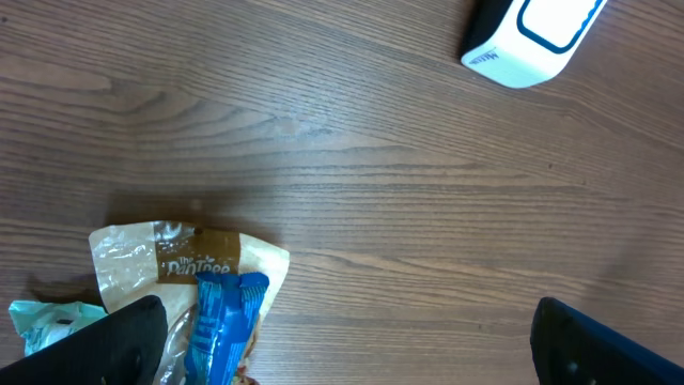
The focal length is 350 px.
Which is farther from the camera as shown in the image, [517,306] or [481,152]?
[517,306]

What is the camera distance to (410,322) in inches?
15.94

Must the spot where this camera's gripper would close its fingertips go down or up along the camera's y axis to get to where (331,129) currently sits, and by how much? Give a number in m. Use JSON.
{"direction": "up", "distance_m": 0.095}

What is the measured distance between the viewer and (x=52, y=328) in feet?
0.84

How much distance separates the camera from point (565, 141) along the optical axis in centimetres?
43.3

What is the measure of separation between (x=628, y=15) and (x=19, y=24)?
0.63 metres

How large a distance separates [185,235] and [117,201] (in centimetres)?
6.3

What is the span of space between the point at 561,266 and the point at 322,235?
343 mm

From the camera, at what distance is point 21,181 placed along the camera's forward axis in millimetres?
267

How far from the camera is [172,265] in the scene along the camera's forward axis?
29.2 cm

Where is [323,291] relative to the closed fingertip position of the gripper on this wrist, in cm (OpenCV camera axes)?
(-2.1, 6.9, 26.8)

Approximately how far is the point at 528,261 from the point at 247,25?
42.5cm

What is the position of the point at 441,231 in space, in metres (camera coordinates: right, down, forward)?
(0.112, 0.044, 0.397)

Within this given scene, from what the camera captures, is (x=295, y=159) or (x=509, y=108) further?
(x=509, y=108)

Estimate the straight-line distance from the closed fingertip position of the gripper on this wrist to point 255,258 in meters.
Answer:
0.23

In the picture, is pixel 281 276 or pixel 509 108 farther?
pixel 509 108

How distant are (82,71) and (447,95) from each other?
0.33 meters

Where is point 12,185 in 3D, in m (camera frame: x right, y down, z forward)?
(-0.257, -0.006, 0.266)

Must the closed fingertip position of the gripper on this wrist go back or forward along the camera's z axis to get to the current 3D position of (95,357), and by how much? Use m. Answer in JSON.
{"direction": "back", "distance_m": 0.028}

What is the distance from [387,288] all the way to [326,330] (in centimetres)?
8.1

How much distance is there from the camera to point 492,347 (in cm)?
45.2

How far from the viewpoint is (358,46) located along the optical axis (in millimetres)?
332

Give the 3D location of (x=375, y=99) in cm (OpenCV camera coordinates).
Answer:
(3.2, -9.3, 34.6)

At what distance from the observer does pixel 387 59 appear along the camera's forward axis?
0.34m

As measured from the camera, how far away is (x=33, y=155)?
0.27 m

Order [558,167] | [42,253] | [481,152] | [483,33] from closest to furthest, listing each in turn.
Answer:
1. [42,253]
2. [483,33]
3. [481,152]
4. [558,167]

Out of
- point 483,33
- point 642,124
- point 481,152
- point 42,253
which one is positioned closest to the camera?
point 42,253
